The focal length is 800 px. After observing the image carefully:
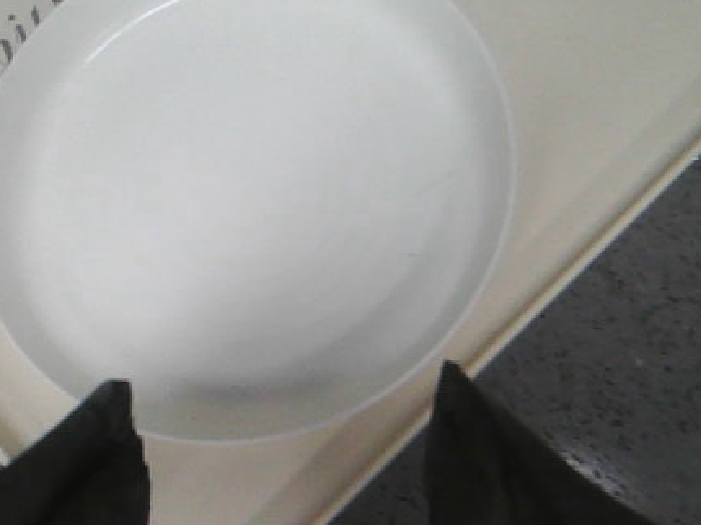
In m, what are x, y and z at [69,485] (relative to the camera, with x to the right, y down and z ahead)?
(-0.030, 0.024, 0.084)

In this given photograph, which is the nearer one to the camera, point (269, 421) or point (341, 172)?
point (269, 421)

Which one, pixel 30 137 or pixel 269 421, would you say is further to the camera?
pixel 30 137

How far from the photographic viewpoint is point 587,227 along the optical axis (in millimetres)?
274

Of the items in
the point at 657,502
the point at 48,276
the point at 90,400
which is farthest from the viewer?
the point at 48,276

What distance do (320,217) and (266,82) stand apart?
0.187ft

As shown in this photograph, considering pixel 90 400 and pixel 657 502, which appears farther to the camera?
pixel 657 502

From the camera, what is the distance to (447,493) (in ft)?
0.371

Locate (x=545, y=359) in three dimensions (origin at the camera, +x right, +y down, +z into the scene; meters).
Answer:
(0.063, 0.031, 0.266)

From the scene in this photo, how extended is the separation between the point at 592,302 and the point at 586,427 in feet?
0.133

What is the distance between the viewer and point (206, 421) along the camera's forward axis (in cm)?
25.9

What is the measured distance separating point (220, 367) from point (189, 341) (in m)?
0.014

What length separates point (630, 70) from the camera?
288 mm

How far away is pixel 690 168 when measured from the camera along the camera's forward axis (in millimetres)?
279

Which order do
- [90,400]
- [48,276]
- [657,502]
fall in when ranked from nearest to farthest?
[90,400] < [657,502] < [48,276]

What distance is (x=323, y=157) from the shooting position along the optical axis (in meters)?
0.284

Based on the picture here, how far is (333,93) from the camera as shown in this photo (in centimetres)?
29.1

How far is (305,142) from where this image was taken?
0.287 metres

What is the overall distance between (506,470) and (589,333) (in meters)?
0.183

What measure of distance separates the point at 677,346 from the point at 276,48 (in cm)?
17.2

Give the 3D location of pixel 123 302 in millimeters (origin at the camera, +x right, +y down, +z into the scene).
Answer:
(-80, 14, 276)

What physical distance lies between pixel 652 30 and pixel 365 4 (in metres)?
0.101

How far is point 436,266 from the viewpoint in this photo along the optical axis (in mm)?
269
